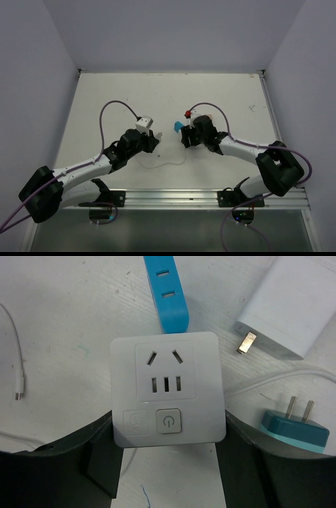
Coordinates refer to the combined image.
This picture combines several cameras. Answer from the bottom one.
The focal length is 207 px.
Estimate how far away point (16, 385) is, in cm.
20.6
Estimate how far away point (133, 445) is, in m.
0.105
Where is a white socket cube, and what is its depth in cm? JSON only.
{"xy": [167, 392], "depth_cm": 10.6}
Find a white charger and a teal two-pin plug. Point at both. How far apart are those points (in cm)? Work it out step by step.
White charger: at (289, 308), depth ≈ 13.5 cm
Teal two-pin plug: at (295, 429), depth ≈ 14.6 cm
Gap in the image plane ≈ 8.3 cm
Depth gap = 14.6 − 13.5 = 1.1 cm
Distance = √(gap in the image plane² + depth gap²) = √(8.3² + 1.1²) = 8.4 cm
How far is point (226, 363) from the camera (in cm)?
17.4
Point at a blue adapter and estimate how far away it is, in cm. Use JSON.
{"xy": [167, 292], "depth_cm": 11.3}
